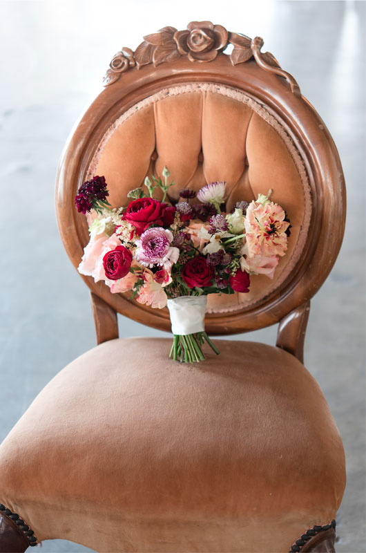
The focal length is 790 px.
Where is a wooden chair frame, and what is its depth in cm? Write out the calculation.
Pixel: (291, 115)
Opposite edges: (144, 38), (302, 359)
Apparent size = √((302 - 144)² + (359 - 38)²) = 358 px
Real size ≈ 55.8 cm
Distance from the camera = focal length × real size / apparent size = 790 × 55.8 / 358 = 123.1 cm
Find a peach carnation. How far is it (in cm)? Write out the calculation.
Pixel: (266, 229)
Opposite edges: (262, 203), (269, 256)
Apparent size = √((269 - 262)² + (256 - 203)²) = 53 px
Real size ≈ 7.7 cm
Distance from the camera = focal length × real size / apparent size = 790 × 7.7 / 53 = 114.8 cm
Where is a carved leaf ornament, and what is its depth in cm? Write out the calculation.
Pixel: (195, 50)
Opposite edges: (114, 56), (268, 52)
Apparent size = √((268 - 114)² + (56 - 52)²) = 154 px
Real size ≈ 23.8 cm
Distance from the camera = focal length × real size / apparent size = 790 × 23.8 / 154 = 122.1 cm
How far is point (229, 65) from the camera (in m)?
1.21
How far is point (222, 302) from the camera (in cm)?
129.3
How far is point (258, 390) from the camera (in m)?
1.12
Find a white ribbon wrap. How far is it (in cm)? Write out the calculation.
Pixel: (187, 314)
Opposite edges: (178, 334), (195, 296)
Apparent size = √((195 - 178)² + (334 - 296)²) = 42 px
Real size ≈ 6.3 cm
Distance from the camera = focal length × real size / apparent size = 790 × 6.3 / 42 = 118.5 cm
